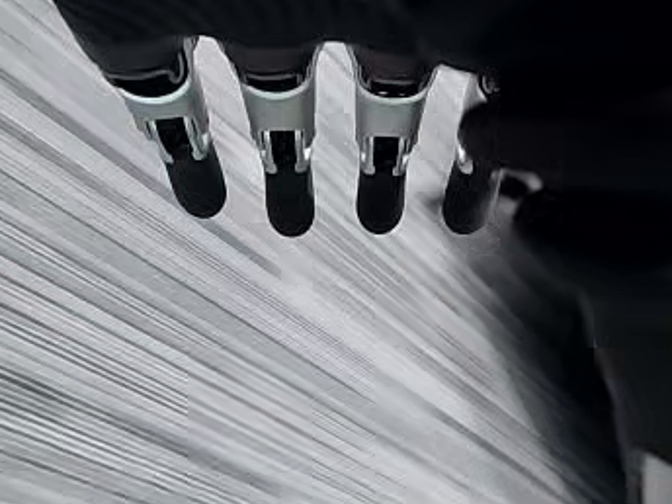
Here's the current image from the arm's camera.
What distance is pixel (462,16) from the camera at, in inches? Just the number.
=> 2.4
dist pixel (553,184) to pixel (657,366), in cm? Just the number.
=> 2.2
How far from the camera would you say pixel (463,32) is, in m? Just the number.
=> 0.062
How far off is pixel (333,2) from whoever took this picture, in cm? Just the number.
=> 7.4
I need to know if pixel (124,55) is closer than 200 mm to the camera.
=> Yes.
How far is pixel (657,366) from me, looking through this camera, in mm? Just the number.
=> 63
